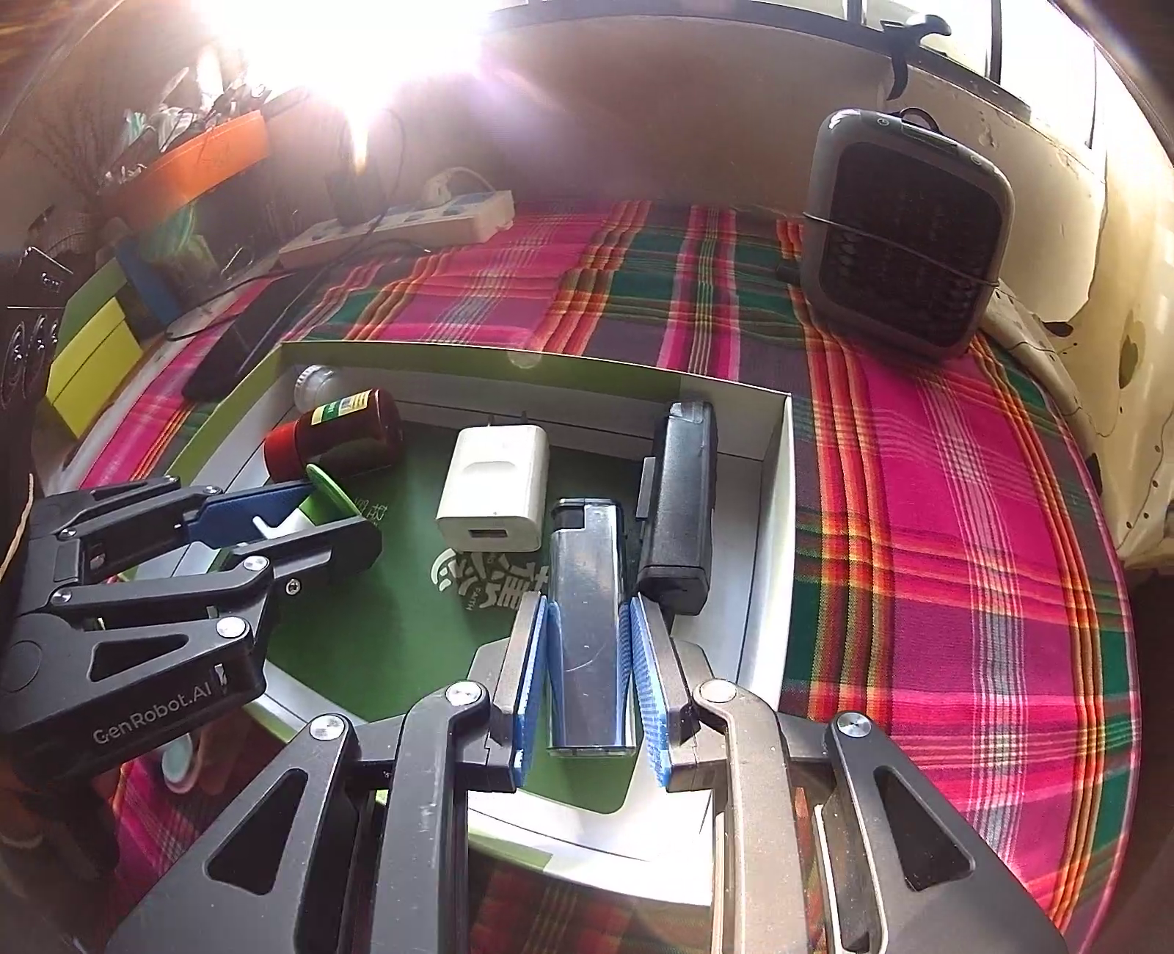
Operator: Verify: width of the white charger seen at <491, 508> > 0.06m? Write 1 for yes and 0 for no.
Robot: 0
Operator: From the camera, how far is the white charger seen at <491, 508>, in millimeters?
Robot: roughly 134mm
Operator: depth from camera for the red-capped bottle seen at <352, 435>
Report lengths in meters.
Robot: roughly 0.152m
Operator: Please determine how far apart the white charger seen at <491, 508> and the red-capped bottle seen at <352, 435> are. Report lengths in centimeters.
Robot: roughly 6.6cm
